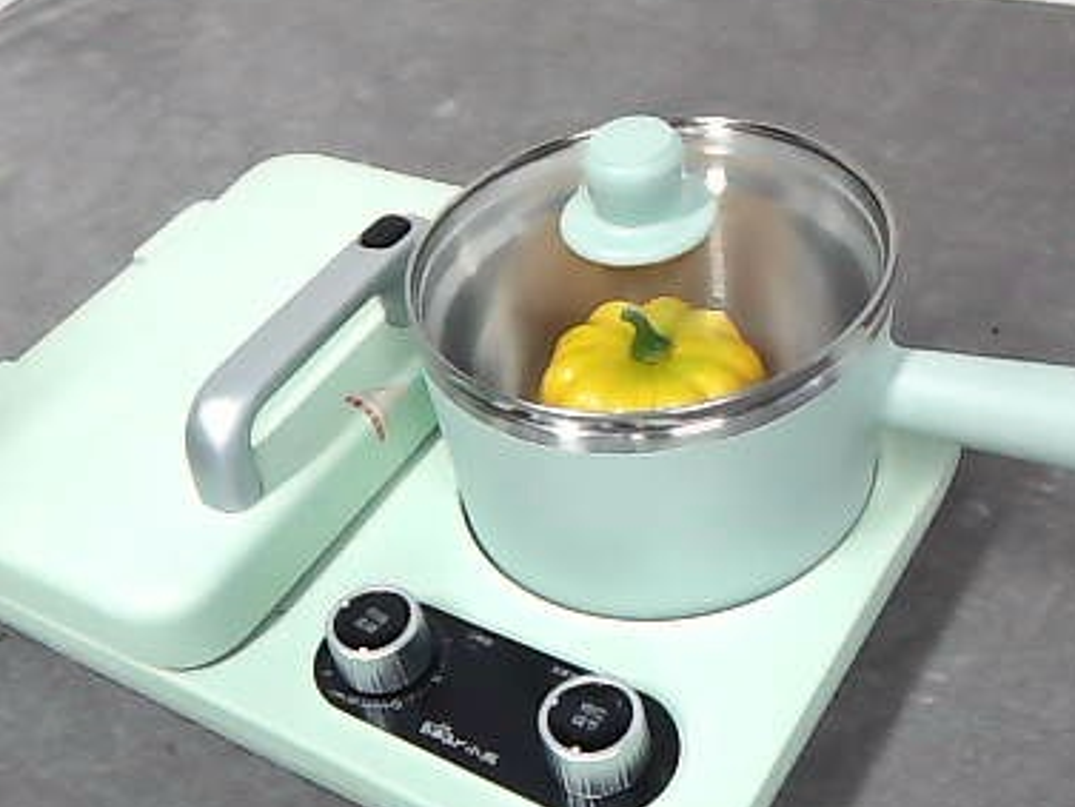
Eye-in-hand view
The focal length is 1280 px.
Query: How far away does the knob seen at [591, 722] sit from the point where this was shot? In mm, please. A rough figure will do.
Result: 394
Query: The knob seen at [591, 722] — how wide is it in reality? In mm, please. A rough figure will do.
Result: 31
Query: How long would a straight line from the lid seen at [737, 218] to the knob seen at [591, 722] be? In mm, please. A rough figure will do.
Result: 180
